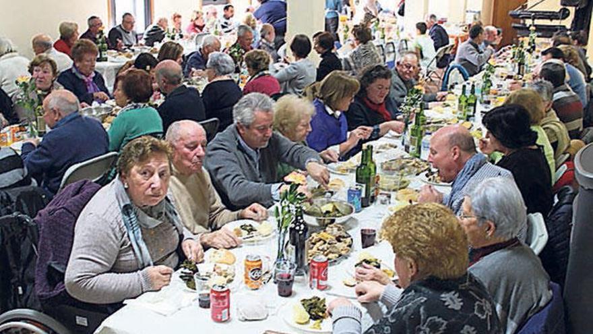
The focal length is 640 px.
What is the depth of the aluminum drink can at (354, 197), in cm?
312.7
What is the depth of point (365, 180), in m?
3.390
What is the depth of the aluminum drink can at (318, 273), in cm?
229.5
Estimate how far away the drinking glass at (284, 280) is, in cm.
223.2
